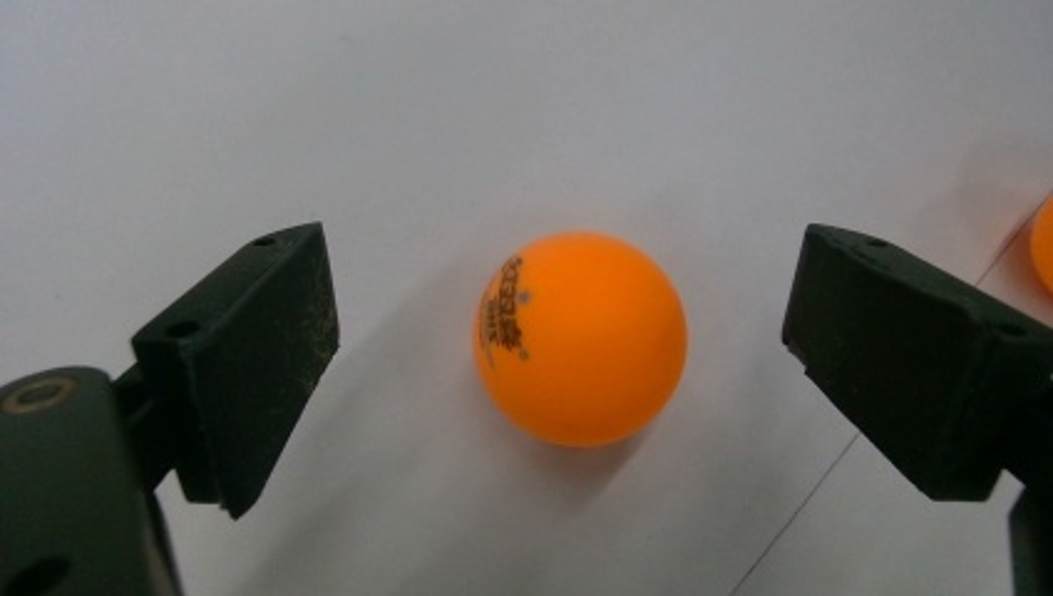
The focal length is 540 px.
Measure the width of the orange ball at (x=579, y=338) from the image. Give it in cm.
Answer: 3.7
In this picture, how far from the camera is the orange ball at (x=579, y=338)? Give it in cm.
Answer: 8.6
